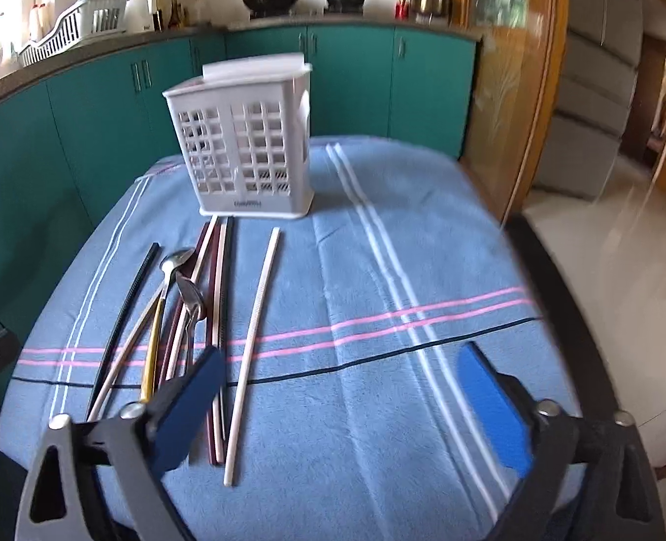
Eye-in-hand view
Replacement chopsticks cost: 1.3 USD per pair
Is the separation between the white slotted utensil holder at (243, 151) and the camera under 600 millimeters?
Yes
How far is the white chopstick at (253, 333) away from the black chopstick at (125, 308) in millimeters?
Straight line: 135 millimeters.
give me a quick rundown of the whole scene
It's a kitchen with green cabinets along a curved counter at the back. In front is a surface covered by a blue cloth with white, pink and black stripes, holding a white lattice basket and a loose bunch of chopsticks and spoons. Two gripper fingers with blue pads reach in from the bottom of the view.
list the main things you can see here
I can see chopsticks, spoons, a white lattice basket, a blue striped cloth, green cabinets and the gripper's fingers.
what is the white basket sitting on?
The white basket is sitting on the blue striped cloth.
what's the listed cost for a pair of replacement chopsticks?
The listed cost is 1.3 USD per pair.
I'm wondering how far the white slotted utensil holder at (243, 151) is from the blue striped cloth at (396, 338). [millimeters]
Somewhere around 221 millimeters.
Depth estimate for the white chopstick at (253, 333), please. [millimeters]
Its depth is about 219 millimeters.
